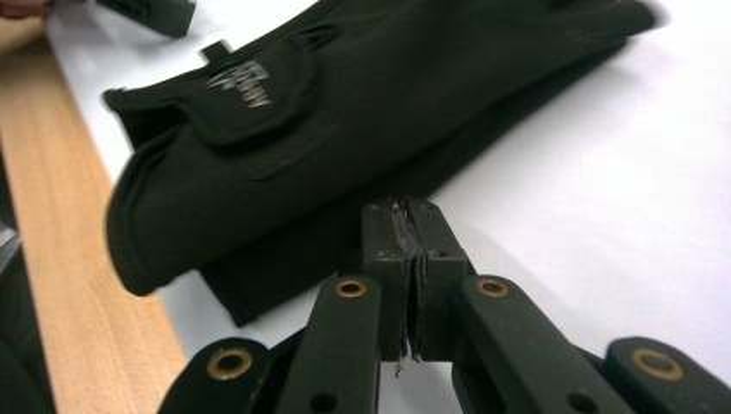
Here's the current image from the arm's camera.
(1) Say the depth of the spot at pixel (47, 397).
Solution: around 113 mm
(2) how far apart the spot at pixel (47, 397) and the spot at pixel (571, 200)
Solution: around 176 mm
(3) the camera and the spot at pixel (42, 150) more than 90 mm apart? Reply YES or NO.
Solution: YES
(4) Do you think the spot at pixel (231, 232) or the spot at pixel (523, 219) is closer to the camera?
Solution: the spot at pixel (231, 232)
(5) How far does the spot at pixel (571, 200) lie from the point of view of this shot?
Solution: around 124 mm
